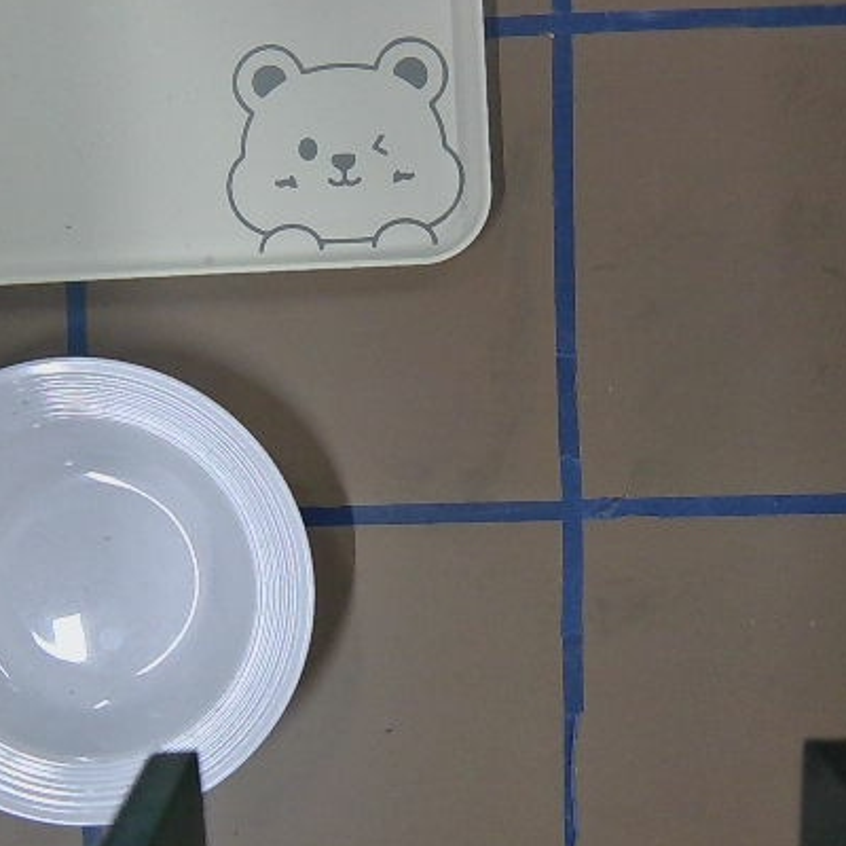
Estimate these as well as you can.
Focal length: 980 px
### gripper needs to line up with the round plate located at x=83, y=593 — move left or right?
left

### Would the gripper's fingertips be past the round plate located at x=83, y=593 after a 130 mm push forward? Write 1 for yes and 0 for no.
0

